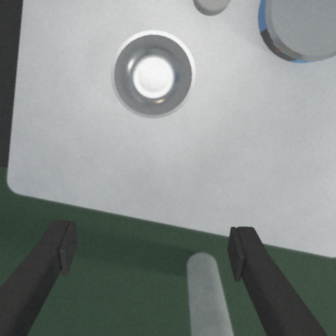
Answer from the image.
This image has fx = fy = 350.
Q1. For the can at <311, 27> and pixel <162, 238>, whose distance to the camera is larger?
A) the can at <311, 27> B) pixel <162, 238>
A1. B

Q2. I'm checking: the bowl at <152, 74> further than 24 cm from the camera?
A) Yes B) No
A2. A

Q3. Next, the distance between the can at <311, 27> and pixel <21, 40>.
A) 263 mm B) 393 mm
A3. A

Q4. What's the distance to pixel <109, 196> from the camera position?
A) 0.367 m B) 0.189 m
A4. A

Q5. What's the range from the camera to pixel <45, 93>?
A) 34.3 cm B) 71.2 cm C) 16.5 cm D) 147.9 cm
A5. A

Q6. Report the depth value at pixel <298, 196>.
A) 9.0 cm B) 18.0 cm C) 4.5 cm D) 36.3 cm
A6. D

